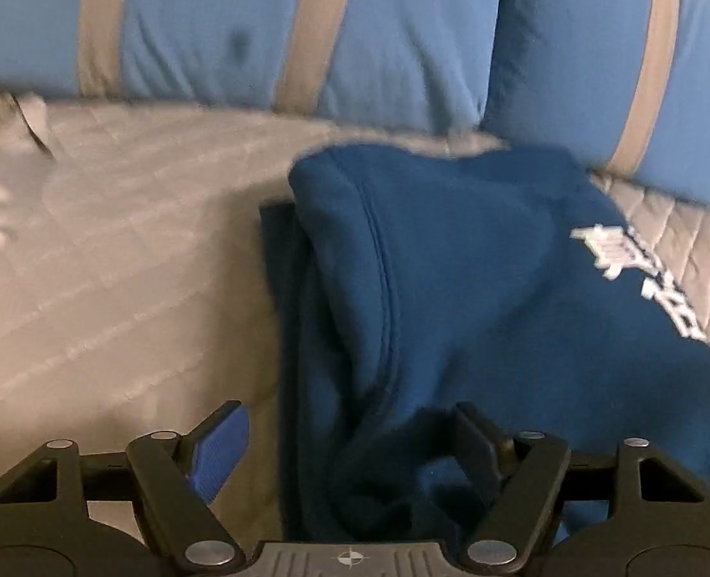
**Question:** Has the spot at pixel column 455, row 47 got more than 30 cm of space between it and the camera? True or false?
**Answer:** true

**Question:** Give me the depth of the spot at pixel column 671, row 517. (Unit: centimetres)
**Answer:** 5.9 cm

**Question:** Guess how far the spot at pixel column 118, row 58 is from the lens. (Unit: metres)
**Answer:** 0.363 m

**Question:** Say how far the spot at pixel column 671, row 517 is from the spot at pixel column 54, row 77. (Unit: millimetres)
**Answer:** 504 mm

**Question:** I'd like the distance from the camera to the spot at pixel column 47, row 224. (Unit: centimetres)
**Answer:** 28.3 cm

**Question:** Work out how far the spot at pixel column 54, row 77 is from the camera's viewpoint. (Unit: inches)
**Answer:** 13.9 in

